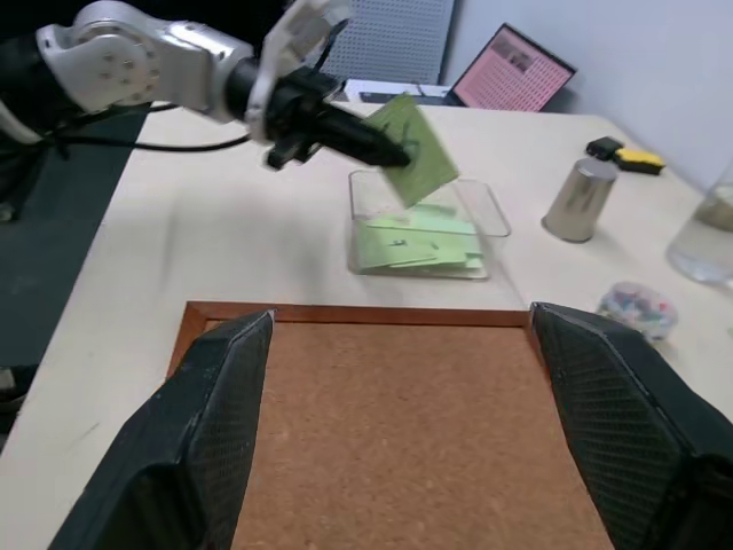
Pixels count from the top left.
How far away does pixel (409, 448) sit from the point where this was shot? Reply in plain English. Pixel (409, 448) is at a depth of 11.3 inches.
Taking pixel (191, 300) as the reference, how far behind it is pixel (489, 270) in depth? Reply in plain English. From the viewpoint, pixel (489, 270) is farther than pixel (191, 300) by approximately 3.3 inches.
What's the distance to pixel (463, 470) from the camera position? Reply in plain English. The photo places pixel (463, 470) at a depth of 11.0 inches.
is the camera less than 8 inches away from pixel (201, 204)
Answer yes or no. no
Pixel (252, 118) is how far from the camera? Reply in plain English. The distance from the camera to pixel (252, 118) is 12.1 inches.
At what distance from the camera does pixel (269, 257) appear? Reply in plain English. Pixel (269, 257) lies at roughly 16.4 inches from the camera.
